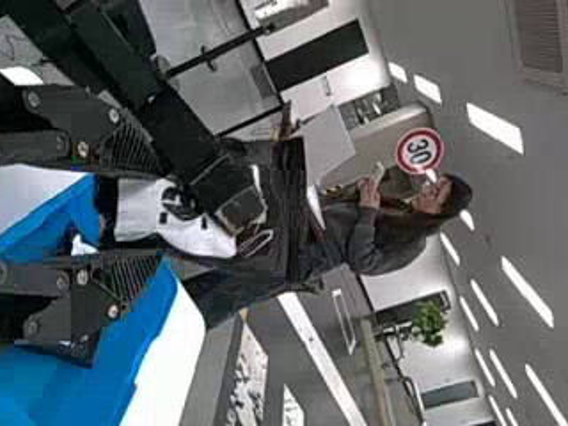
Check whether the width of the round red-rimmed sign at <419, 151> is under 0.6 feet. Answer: nope
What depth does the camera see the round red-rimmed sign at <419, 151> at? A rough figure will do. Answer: It's roughly 12 feet from the lens.
